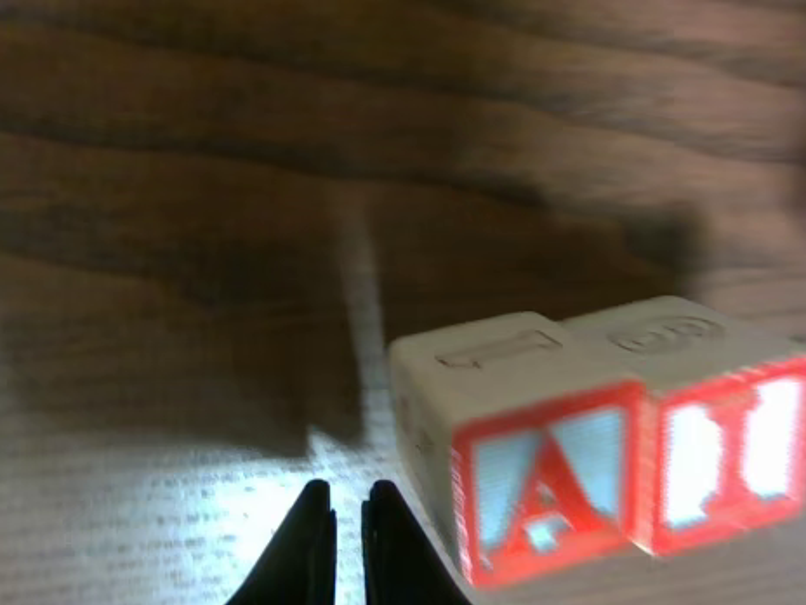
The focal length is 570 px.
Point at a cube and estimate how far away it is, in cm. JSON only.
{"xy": [732, 379], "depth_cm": 8.0}
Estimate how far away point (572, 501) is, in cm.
8.1
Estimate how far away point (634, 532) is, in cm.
8.5
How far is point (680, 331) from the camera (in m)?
0.093
